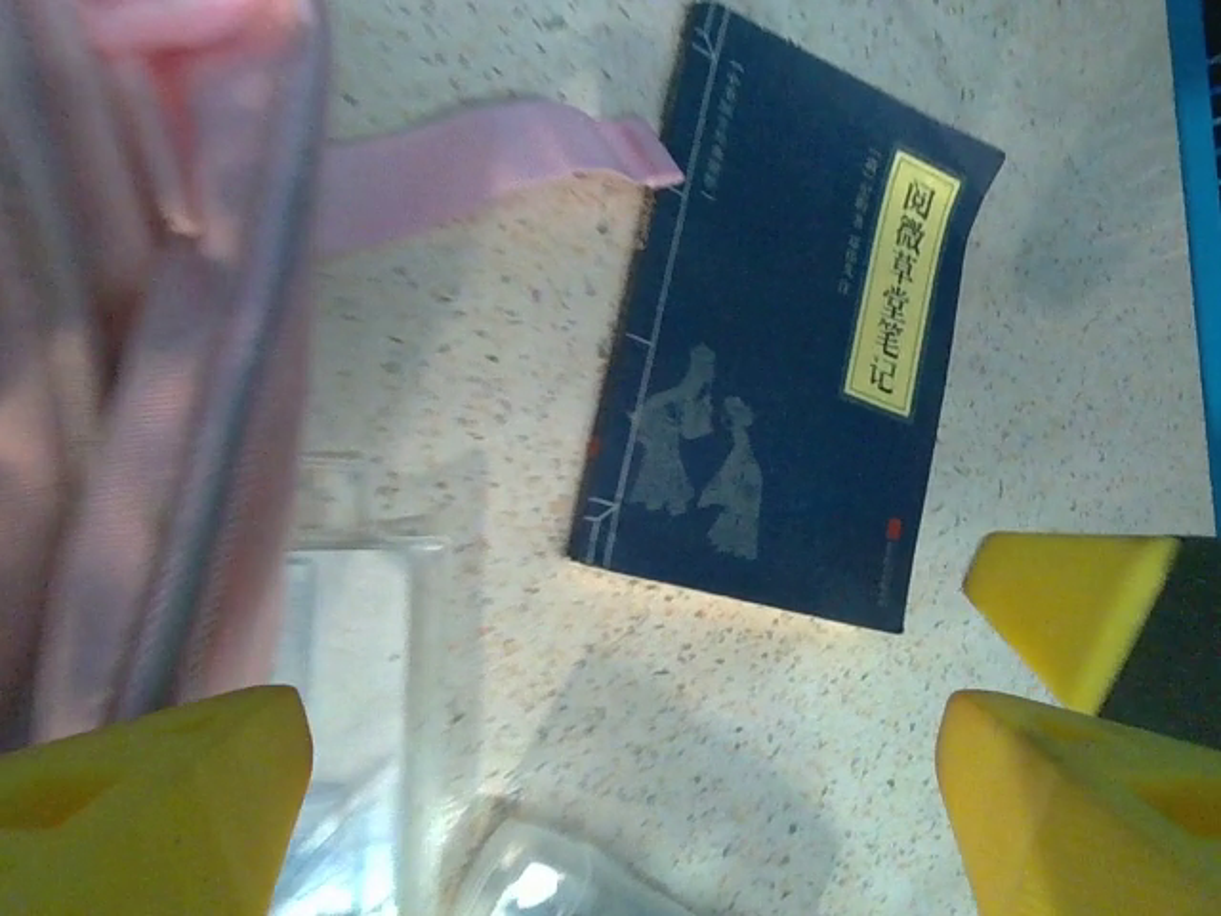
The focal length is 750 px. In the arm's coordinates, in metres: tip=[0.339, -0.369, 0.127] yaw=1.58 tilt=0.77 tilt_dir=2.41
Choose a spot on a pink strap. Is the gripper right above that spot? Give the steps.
Pink strap: at (477, 172)
Spot straight below the gripper: (386, 619)
Gap right in the image ≈ 0.022 m
Gap up in the image ≈ 0.119 m
Image right, in the arm's axes = (cos(yaw), sin(yaw)) = (cos(1.58), sin(1.58)) = (-0.009, 1.000)
Image up, in the arm's axes = (-sin(yaw), cos(yaw)) = (-1.000, -0.009)
Move = gap right × image right + gap up × image up = 0.022 × (-0.009, 1.000) + 0.119 × (-1.000, -0.009) = (-0.119, 0.021) m
Target = tip + move = (0.339, -0.369) + (-0.119, 0.021) = (0.220, -0.348) m
Length of the move = √((-0.119)² + 0.021²) = 0.121 m
Lined up (within 0.02 m)? 0.121 ≥ 0.02, so no
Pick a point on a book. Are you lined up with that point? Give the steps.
Book: at (792, 401)
Spot straight below the gripper: (386, 619)
Gap right in the image ≈ 0.129 m
Gap up in the image ≈ 0.063 m
Image right, in the arm's axes = (cos(yaw), sin(yaw)) = (cos(1.58), sin(1.58)) = (-0.009, 1.000)
Image up, in the arm's axes = (-sin(yaw), cos(yaw)) = (-1.000, -0.009)
Move = gap right × image right + gap up × image up = 0.129 × (-0.009, 1.000) + 0.063 × (-1.000, -0.009) = (-0.064, 0.128) m
Target = tip + move = (0.339, -0.369) + (-0.064, 0.128) = (0.275, -0.241) m
Length of the move = √((-0.064)² + 0.128²) = 0.143 m
Lined up (within 0.02 m)? 0.143 ≥ 0.02, so no
